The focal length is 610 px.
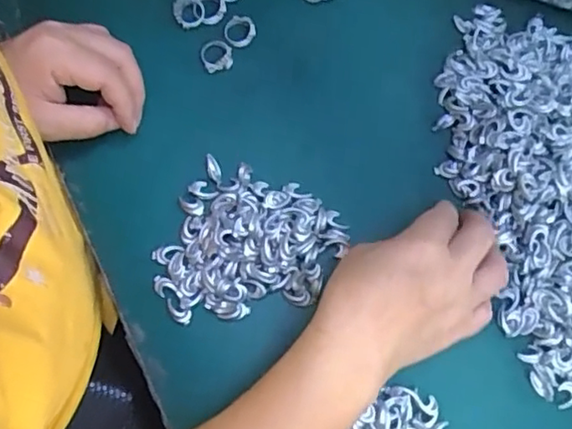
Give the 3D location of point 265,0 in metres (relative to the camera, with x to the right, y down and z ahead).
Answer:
(-0.016, -0.161, 0.459)

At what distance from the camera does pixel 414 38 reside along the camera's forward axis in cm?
46.0

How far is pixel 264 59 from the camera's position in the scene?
451 millimetres

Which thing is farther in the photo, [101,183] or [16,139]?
[101,183]

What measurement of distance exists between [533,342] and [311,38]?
0.266m

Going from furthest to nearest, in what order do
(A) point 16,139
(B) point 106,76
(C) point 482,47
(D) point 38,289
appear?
1. (C) point 482,47
2. (B) point 106,76
3. (A) point 16,139
4. (D) point 38,289

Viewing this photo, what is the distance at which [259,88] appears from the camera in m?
0.448

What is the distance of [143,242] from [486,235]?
222 millimetres

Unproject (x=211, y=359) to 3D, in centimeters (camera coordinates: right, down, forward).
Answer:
(-4.8, 9.4, 39.7)

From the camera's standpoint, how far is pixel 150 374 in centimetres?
38.9

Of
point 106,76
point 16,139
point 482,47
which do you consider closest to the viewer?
point 16,139

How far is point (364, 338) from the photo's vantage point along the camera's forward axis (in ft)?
1.111

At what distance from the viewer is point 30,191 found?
0.315 meters

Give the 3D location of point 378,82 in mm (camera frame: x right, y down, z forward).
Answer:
(69, -98, 454)

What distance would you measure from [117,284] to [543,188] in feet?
0.941

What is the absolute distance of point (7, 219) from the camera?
0.288 metres

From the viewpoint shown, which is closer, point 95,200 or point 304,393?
point 304,393

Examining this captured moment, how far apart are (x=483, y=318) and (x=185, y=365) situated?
19.1 centimetres

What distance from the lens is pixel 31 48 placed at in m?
0.368

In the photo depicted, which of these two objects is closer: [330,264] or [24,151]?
[24,151]

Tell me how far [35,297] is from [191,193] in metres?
0.153

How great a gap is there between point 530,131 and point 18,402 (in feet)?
1.120

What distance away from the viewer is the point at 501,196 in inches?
16.08
